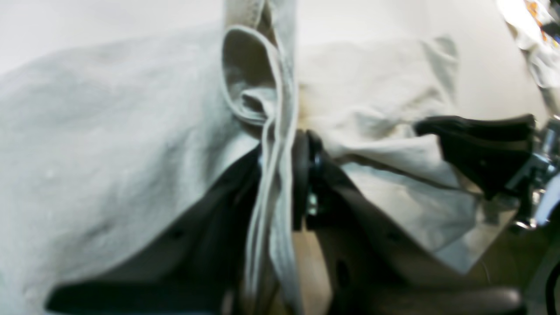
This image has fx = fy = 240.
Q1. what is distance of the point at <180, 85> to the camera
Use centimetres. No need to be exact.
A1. 15 cm

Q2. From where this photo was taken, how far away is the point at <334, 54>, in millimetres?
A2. 220 mm

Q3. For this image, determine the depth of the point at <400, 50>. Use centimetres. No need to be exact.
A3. 25 cm

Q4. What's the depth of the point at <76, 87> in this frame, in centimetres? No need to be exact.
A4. 13 cm

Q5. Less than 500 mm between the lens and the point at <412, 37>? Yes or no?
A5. yes

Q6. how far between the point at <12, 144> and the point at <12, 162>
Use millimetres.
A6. 9 mm

